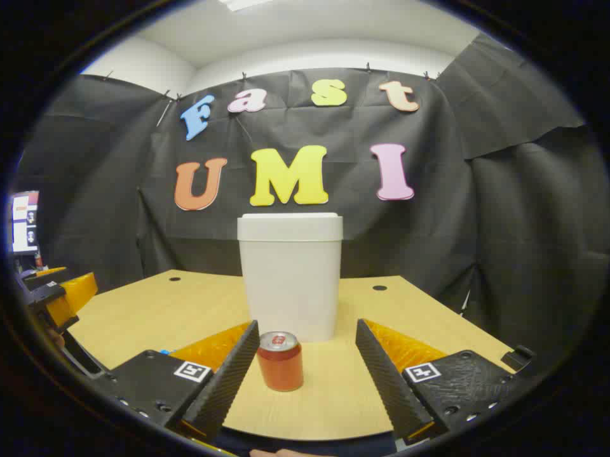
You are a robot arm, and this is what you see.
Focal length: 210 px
[INFO] the wooden desk located at [155, 311] vs the red pop can located at [279, 360] nearer camera: the red pop can
[INFO] depth at the surface at [145, 216]: 89.6cm
[INFO] the wooden desk located at [155, 311] to the surface at [294, 237] straight line: 54.0cm
[INFO] depth of the surface at [153, 230]: 91.1cm
[INFO] range to the surface at [337, 268]: 37.0cm
[INFO] straight-line distance the surface at [153, 230] to the red pop can located at [279, 360]: 109.0cm
